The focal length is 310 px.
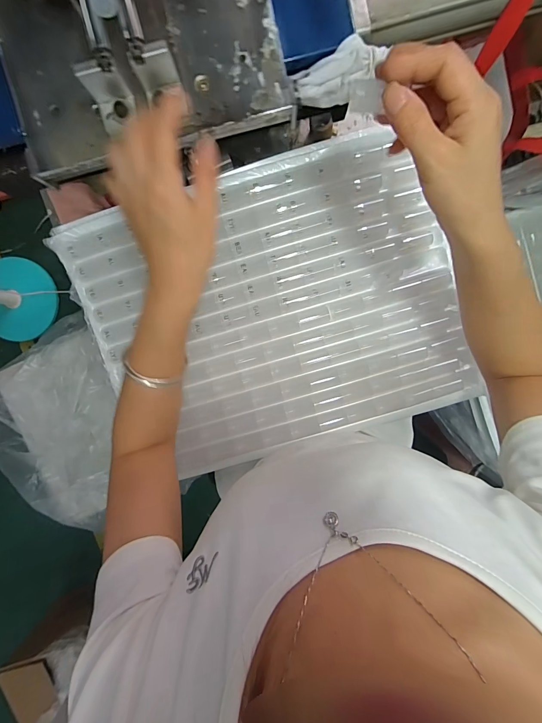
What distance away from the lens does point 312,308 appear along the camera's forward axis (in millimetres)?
391

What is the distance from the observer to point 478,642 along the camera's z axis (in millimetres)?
145

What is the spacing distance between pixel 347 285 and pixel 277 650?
342 mm

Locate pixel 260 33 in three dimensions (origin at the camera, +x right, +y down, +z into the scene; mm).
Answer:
(-9, -296, 284)

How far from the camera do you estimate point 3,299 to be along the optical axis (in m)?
1.02

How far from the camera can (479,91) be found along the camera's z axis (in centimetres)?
18.8

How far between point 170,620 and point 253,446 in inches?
9.10

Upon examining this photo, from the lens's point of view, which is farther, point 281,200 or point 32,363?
point 32,363

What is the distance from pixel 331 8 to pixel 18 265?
1.23m

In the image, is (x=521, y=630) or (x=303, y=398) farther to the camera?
(x=303, y=398)

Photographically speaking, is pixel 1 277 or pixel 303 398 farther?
pixel 1 277

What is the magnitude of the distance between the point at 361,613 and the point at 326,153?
0.42m

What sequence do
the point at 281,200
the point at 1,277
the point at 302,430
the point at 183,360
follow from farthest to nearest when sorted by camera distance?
1. the point at 1,277
2. the point at 302,430
3. the point at 281,200
4. the point at 183,360

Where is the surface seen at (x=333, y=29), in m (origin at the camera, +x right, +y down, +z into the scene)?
(0.059, -0.316, 0.300)

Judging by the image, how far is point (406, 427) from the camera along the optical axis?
1.494 ft

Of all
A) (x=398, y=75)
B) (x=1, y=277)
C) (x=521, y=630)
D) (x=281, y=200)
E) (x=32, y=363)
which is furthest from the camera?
(x=1, y=277)

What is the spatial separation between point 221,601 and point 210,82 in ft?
1.35

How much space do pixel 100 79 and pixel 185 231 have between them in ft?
0.54

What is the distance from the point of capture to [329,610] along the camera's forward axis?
167 mm

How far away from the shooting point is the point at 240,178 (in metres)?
0.36

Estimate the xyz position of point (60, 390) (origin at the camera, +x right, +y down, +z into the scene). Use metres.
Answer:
(-0.493, 0.068, 0.738)

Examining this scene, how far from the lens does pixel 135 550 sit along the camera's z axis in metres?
0.24

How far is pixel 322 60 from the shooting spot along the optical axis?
1.003 ft
